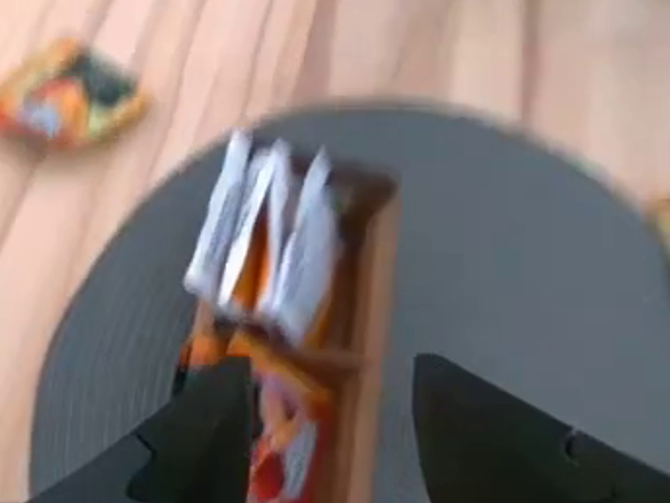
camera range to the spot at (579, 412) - 33 cm.
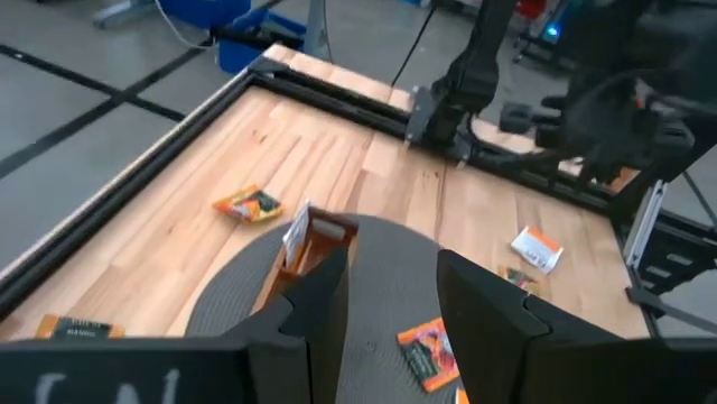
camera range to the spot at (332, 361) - 8 cm.
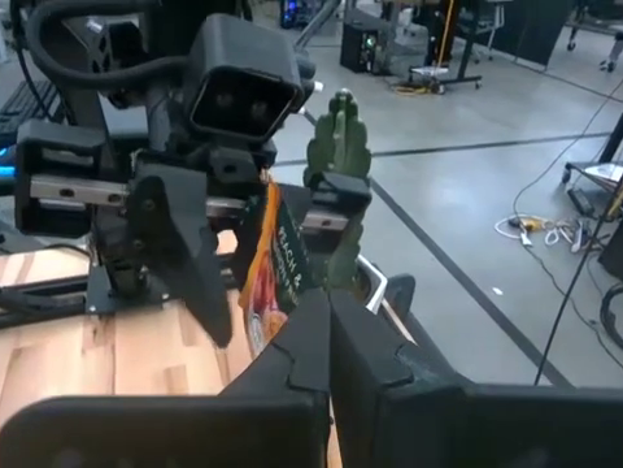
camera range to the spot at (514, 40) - 531 cm.
